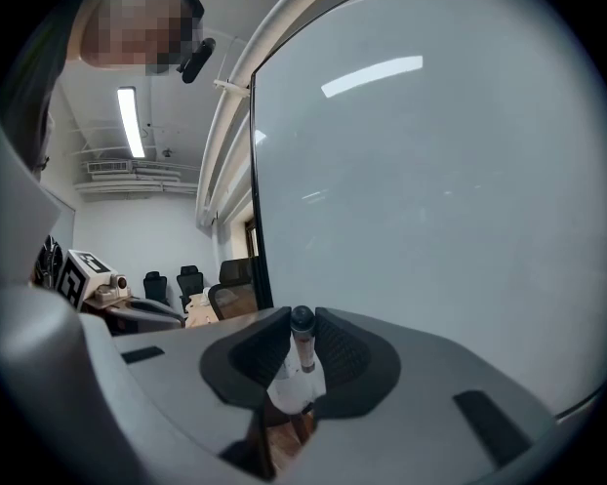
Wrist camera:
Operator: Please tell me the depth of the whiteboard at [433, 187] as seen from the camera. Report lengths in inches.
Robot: Approx. 4.0 in.
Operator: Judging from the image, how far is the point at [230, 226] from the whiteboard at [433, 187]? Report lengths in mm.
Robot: Approx. 2695 mm.
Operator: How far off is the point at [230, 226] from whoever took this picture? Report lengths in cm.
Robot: Approx. 240.6 cm.
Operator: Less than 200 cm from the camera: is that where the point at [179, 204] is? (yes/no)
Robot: No.
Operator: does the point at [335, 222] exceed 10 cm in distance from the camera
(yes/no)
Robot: Yes.
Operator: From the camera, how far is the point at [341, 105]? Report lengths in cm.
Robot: Approx. 14.8 cm.
